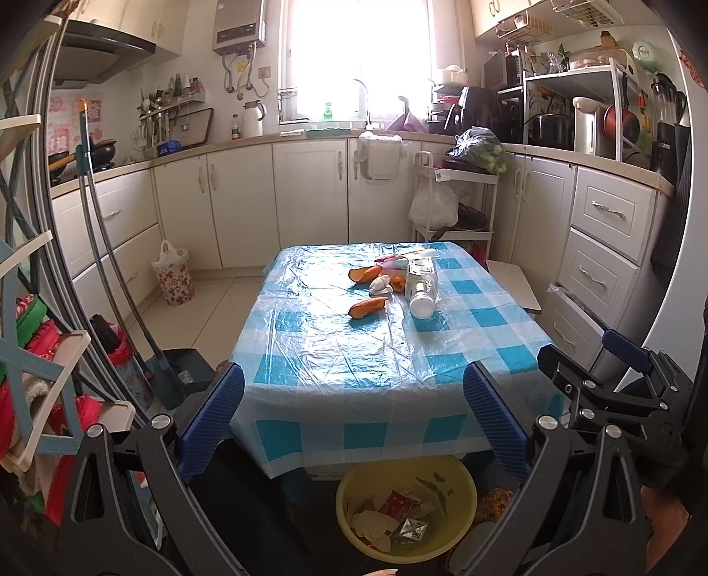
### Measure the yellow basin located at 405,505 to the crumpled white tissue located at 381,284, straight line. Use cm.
They're about 48.0cm apart.

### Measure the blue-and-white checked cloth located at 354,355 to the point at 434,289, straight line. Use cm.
They're about 19.6cm apart.

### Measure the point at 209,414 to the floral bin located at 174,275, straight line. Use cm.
They're about 139.9cm apart.

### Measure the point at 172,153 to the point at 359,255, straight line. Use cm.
They're about 132.4cm apart.

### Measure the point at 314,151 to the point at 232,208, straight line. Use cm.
They're about 51.7cm apart.

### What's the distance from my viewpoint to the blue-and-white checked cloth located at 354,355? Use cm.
35.8cm, roughly.

